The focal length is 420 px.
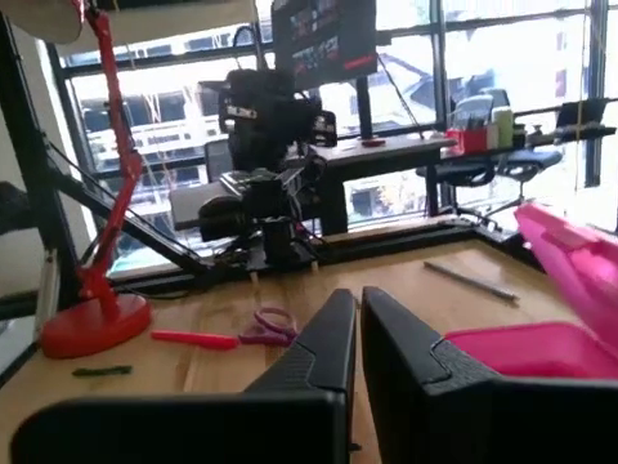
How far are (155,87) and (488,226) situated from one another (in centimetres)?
293.5

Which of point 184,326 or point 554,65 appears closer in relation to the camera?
point 184,326

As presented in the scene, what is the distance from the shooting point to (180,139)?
10.489 ft

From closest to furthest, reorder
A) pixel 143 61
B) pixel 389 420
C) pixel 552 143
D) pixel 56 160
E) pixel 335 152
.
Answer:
pixel 389 420 < pixel 56 160 < pixel 335 152 < pixel 552 143 < pixel 143 61

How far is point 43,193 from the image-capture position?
2.167ft

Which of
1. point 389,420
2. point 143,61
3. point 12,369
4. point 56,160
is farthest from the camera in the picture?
point 143,61

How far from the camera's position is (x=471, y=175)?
8.814 ft

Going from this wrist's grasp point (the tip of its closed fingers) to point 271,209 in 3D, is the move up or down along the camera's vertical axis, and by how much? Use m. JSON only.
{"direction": "up", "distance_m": 0.057}

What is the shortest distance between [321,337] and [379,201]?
3.067 meters

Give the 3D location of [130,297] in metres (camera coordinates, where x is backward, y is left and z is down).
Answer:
(-0.653, 0.277, 0.101)

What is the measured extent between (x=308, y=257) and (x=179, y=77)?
278.0 cm

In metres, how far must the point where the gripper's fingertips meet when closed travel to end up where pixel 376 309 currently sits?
0.020

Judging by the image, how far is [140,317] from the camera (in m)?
0.607

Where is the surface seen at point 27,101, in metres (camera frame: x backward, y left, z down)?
(-0.638, 0.428, -0.199)

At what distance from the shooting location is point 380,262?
738mm

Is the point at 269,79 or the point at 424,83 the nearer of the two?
the point at 269,79

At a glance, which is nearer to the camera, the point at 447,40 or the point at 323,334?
the point at 323,334

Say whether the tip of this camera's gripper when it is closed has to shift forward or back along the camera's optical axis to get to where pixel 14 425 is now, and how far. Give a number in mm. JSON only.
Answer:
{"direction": "forward", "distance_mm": 317}

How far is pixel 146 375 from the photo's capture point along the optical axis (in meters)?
0.482

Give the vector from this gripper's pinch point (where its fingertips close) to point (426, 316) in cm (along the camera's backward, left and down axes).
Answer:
(-42.2, -13.8, 8.8)

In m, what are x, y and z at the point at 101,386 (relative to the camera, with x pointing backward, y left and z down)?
(-0.474, 0.236, 0.175)

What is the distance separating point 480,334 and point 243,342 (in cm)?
27.8

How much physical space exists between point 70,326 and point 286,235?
352mm

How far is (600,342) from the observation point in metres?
0.391

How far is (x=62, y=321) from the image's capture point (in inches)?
23.68

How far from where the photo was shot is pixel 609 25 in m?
3.091

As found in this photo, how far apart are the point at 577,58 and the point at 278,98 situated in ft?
11.580
